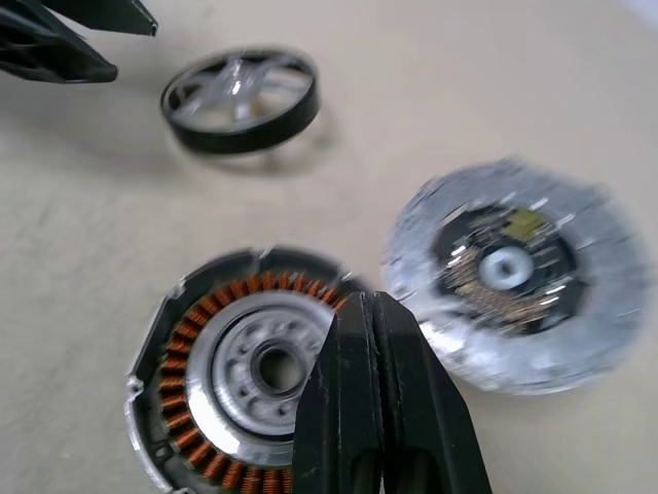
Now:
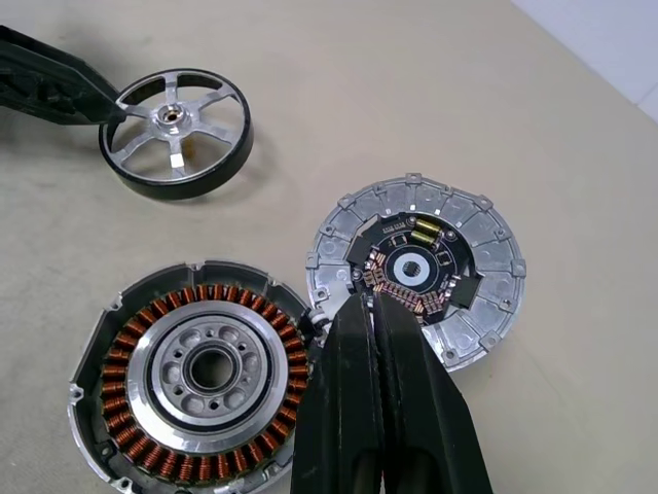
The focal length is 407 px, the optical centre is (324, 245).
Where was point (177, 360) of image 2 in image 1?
[241, 358]
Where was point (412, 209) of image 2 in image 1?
[508, 200]
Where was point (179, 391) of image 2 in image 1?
[243, 393]
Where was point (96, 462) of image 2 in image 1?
[151, 464]
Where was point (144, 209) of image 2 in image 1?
[202, 186]
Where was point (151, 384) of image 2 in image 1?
[214, 382]
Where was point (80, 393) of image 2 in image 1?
[139, 387]
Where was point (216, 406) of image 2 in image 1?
[283, 413]
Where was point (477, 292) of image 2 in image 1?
[585, 302]
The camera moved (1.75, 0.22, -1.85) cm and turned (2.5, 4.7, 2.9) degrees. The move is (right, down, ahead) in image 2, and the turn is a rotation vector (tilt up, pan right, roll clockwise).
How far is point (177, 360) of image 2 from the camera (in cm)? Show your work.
In image 1: (241, 358)
Lens distortion: small
Without the rotation = (241, 358) rotated by (-2.5, -4.7, -2.9) degrees = (211, 385)
Shift in x = 211 - 177 = 34 px
Pixels from centre = 211 - 324 = -113 px
Depth = (focal length × move right - pixels from centre × move ahead) / shift = (407 × 1.75 - (-113) × (-1.85)) / 34 = (712.25 - 209.05) / 34 = 503.2 / 34 = 14.8 cm
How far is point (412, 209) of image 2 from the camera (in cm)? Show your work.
In image 1: (508, 200)
Lens distortion: small
Without the rotation = (508, 200) rotated by (-2.5, -4.7, -2.9) degrees = (467, 211)
Shift in x = 467 - 412 = 55 px
Pixels from centre = 467 - 324 = 143 px
Depth = (focal length × move right - pixels from centre × move ahead) / shift = (407 × 1.75 - 143 × (-1.85)) / 55 = (712.25 - (-264.55)) / 55 = 976.8 / 55 = 17.8 cm
